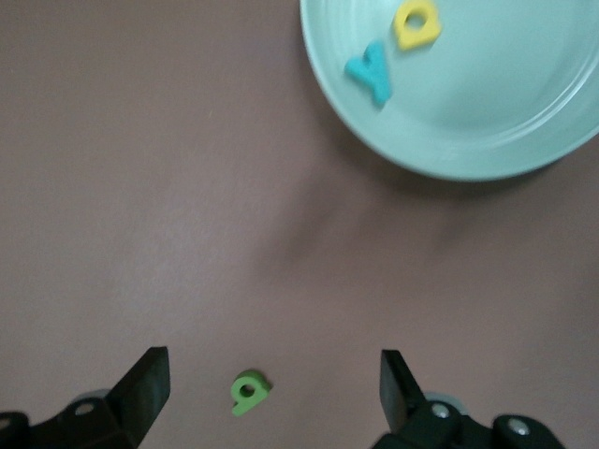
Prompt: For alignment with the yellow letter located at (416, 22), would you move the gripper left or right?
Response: right

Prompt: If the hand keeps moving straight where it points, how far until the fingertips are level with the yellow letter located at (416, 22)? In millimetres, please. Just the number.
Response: 68

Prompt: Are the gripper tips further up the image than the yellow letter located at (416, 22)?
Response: no

